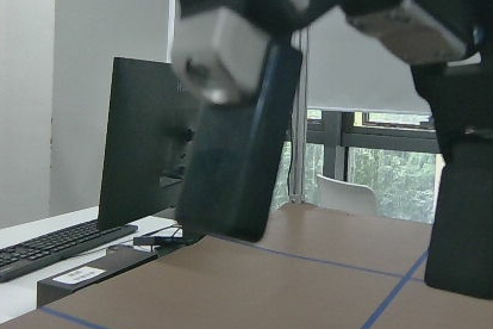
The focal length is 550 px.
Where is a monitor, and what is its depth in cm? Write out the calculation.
Location: (151, 109)
Opposite edges: (143, 215), (158, 62)
Apparent size = √((158 - 143)² + (215 - 62)²) = 154 px
True size ≈ 30.7 cm
Depth = focal length × true size / apparent size = 550 × 30.7 / 154 = 109.6 cm
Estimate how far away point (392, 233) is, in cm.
117.2
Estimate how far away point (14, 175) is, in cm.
226.5
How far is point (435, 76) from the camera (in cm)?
16.7
